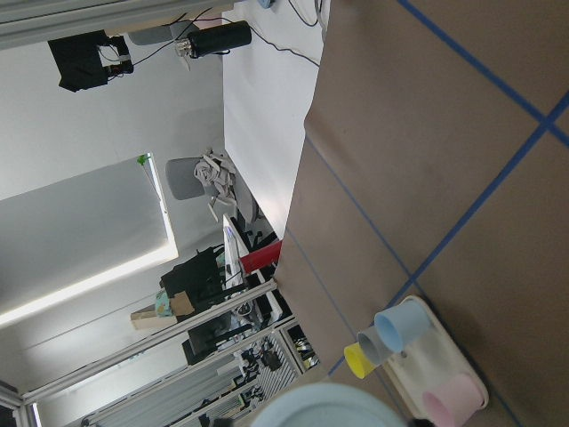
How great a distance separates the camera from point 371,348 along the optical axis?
88.7 cm

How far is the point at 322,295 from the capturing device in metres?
1.23

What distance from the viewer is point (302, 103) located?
1132 mm

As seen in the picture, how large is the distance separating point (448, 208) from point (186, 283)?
6.439 ft

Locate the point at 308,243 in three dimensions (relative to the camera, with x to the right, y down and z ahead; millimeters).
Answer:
(64, 88, 1172)

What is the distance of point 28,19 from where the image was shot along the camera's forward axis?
48.6cm

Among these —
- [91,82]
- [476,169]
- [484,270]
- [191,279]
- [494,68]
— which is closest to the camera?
[494,68]

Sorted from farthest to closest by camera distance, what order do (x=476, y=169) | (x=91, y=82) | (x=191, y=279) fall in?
(x=191, y=279)
(x=91, y=82)
(x=476, y=169)

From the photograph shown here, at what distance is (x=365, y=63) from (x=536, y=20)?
29.0 centimetres

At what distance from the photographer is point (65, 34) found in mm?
513

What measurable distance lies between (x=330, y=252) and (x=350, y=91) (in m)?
0.46

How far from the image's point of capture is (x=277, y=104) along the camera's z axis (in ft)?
4.16

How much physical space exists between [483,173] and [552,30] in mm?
190

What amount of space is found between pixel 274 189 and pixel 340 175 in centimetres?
70.9

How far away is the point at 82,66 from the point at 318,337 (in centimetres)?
112.7

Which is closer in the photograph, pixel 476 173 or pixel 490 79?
pixel 490 79

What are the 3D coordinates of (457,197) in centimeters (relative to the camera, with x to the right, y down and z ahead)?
(25.1, -2.1, 60.1)

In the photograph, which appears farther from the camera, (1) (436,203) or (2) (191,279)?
(2) (191,279)

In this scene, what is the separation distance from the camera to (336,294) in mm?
1128

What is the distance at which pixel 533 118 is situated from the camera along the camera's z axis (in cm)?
45.7

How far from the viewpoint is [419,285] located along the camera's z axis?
0.77 m

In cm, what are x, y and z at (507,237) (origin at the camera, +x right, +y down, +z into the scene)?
(29.5, 3.3, 54.8)

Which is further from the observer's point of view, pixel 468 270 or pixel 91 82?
pixel 91 82
